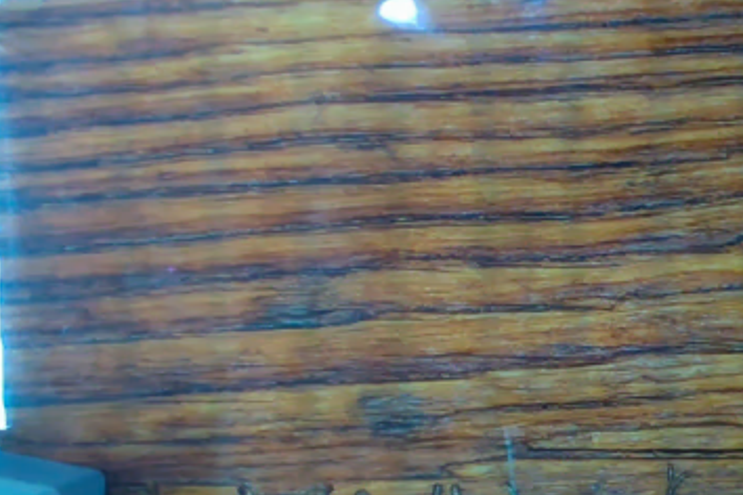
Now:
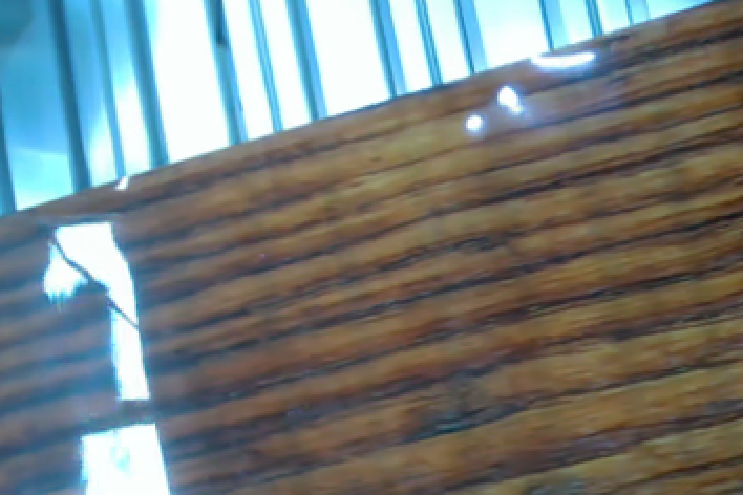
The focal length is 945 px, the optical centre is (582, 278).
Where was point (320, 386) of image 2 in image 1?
[163, 256]
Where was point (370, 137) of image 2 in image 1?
[259, 4]
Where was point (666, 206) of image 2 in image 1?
[556, 141]
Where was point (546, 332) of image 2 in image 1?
[410, 245]
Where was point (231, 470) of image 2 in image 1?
[56, 325]
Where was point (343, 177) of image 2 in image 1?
[223, 41]
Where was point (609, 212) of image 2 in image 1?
[497, 136]
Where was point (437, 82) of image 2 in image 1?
out of view
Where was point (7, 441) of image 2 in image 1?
out of view
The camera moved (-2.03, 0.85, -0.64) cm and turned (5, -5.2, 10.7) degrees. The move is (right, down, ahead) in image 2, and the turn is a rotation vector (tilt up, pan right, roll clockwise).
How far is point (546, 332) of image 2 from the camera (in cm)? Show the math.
Match in image 1: (410, 245)
Lens distortion: small
Without the rotation = (410, 245) rotated by (-5, 5.2, -10.7) degrees = (501, 351)
Disparity in x = 501 - 546 = -45 px
Pixels from centre = 501 - 582 = -81 px
Depth = (focal length × move right - pixels from centre × move ahead) / disparity = (945 × (-2.03) - (-81) × (-0.64)) / (-45) = (-1918.35 - 51.84) / (-45) = -1970.19 / (-45) = 43.8 cm
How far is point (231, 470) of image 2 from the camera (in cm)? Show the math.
Match in image 1: (56, 325)
Lens distortion: small
Without the rotation = (56, 325) rotated by (-5, 5.2, -10.7) degrees = (182, 490)
Disparity in x = 182 - 231 = -49 px
Pixels from centre = 182 - 582 = -400 px
Depth = (focal length × move right - pixels from centre × move ahead) / disparity = (945 × (-2.03) - (-400) × (-0.64)) / (-49) = (-1918.35 - 256) / (-49) = -2174.35 / (-49) = 44.4 cm
